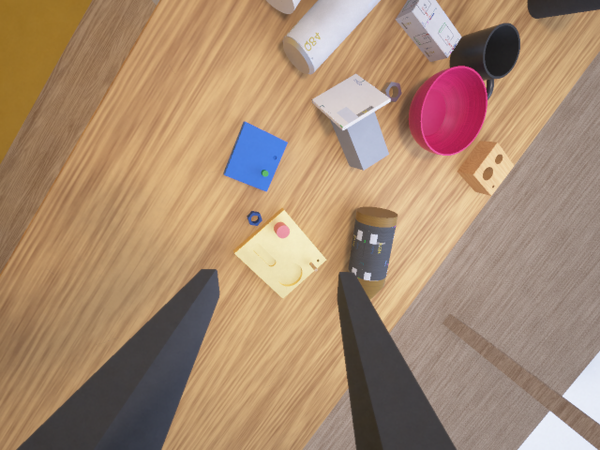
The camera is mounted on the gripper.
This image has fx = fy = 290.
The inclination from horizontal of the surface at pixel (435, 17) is 0°.
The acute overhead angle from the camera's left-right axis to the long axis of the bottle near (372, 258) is 85°.
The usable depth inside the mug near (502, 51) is 5.4 centimeters.
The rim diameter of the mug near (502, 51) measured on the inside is 6.5 centimeters.
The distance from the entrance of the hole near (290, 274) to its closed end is 0.6 centimeters.
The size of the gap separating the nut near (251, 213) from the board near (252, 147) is 3.5 centimeters.
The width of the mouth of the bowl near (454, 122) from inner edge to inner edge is 11.8 centimeters.
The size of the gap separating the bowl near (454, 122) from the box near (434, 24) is 1.7 centimeters.
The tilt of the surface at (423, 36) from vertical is 1°.
